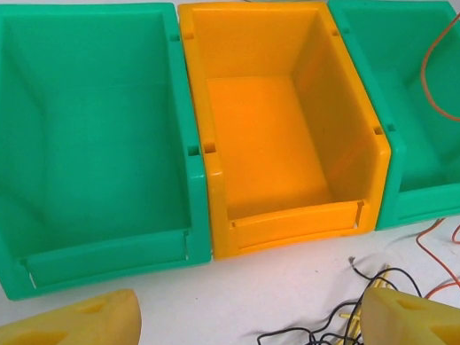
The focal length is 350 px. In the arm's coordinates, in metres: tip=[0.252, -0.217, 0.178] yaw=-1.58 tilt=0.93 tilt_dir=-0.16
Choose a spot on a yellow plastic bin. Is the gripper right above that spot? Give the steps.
Yellow plastic bin: at (293, 142)
Where the gripper would land: (203, 334)
Offset right in the picture ≈ 0.071 m
Offset up in the picture ≈ 0.155 m
Picture right, in the arm's axes = (cos(yaw), sin(yaw)) = (cos(-1.58), sin(-1.58)) = (-0.009, -1.000)
Picture up, in the arm's axes = (-sin(yaw), cos(yaw)) = (1.000, -0.009)
Move = offset right × picture right + offset up × picture up = 0.071 × (-0.009, -1.000) + 0.155 × (1.000, -0.009) = (0.154, -0.072) m
Target = tip + move = (0.252, -0.217) + (0.154, -0.072) = (0.406, -0.289) m
Distance to move = √(0.154² + (-0.072)²) = 0.170 m
Lined up (within 0.02 m)? 0.170 ≥ 0.02, so no
